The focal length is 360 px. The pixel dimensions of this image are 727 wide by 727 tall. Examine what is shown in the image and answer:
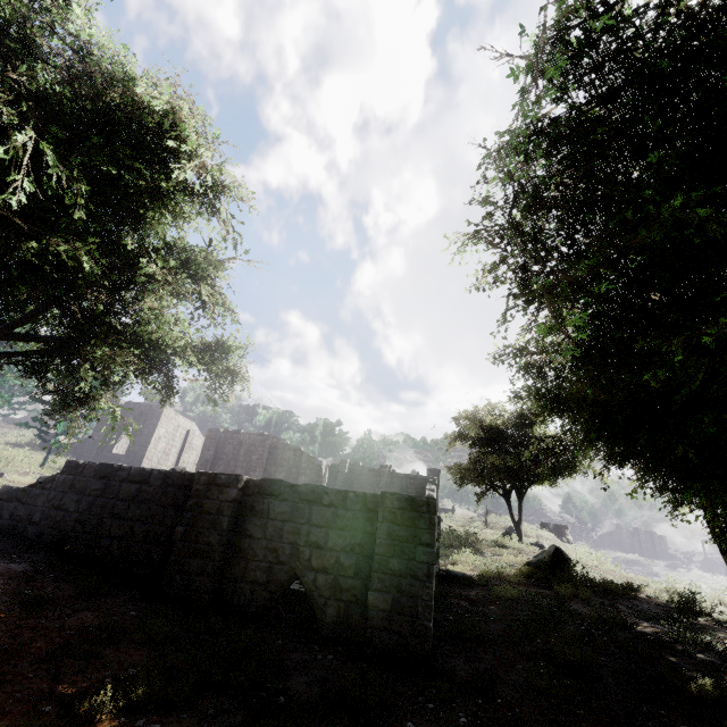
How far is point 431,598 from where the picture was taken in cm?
748

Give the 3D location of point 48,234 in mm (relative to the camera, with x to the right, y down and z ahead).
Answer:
(-5095, -2084, 5875)

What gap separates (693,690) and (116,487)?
13230mm

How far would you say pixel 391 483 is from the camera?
122ft

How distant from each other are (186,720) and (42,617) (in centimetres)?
392

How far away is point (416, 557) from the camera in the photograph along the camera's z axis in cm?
783

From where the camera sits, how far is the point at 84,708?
180 inches

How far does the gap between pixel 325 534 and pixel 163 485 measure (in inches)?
192

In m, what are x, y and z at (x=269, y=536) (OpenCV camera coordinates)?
(-2.31, 4.26, 8.95)

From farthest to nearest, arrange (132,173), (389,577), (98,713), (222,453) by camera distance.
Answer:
1. (222,453)
2. (389,577)
3. (132,173)
4. (98,713)

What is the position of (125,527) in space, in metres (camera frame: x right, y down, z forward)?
(-6.37, 4.40, 9.73)

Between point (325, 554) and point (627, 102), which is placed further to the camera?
point (325, 554)

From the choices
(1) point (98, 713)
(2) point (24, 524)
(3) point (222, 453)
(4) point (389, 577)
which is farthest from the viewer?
(3) point (222, 453)

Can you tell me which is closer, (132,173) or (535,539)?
(132,173)

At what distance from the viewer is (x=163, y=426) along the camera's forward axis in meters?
33.8

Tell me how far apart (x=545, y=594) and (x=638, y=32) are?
13408 mm

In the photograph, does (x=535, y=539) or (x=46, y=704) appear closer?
(x=46, y=704)

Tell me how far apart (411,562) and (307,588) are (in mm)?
2527

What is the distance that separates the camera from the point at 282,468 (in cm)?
3036

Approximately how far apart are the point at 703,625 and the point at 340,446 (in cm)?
6608

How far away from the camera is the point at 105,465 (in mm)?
10656

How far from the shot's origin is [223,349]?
32.2 ft

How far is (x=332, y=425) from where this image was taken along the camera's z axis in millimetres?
76062
